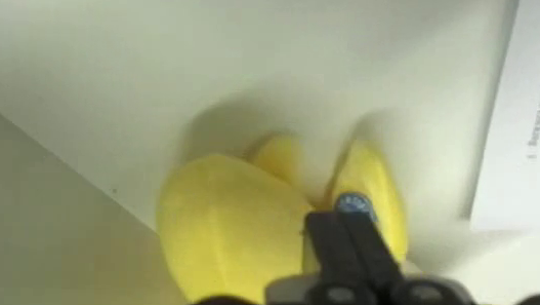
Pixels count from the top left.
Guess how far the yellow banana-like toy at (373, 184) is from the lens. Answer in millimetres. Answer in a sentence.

From the lens, the yellow banana-like toy at (373, 184) is about 252 mm away.

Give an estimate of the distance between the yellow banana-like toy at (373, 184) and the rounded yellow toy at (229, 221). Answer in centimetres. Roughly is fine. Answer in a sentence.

The 3D distance between the yellow banana-like toy at (373, 184) and the rounded yellow toy at (229, 221) comes to 5 cm.

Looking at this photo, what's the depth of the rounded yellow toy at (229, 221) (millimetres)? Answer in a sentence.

The camera sees the rounded yellow toy at (229, 221) at a depth of 232 mm.

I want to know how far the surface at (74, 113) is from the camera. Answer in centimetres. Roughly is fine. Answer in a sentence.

The camera sees the surface at (74, 113) at a depth of 25 cm.

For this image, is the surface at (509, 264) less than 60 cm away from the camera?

yes

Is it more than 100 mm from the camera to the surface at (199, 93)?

yes

